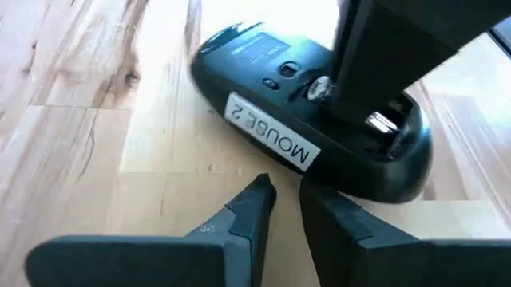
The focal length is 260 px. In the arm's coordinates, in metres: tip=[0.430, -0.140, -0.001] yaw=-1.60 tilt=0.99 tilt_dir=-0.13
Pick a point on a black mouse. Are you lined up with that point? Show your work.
Black mouse: pixel (307, 147)
Spot straight below the gripper: (281, 190)
Error right in the image ~ 0.004 m
Error up in the image ~ 0.005 m
Image right, in the arm's axes = (cos(yaw), sin(yaw)) = (cos(-1.60), sin(-1.60)) = (-0.029, -1.000)
Image up, in the arm's axes = (-sin(yaw), cos(yaw)) = (1.000, -0.029)
Move = error right * image right + error up * image up = 0.004 * (-0.029, -1.000) + 0.005 * (1.000, -0.029) = (0.005, -0.004) m
Goal = tip + move = (0.430, -0.140) + (0.005, -0.004) = (0.435, -0.144) m
Length of the move = sqrt(0.005**2 + (-0.004)**2) = 0.006 m
Lined up (within 0.02 m)? 0.006 < 0.02, so yes
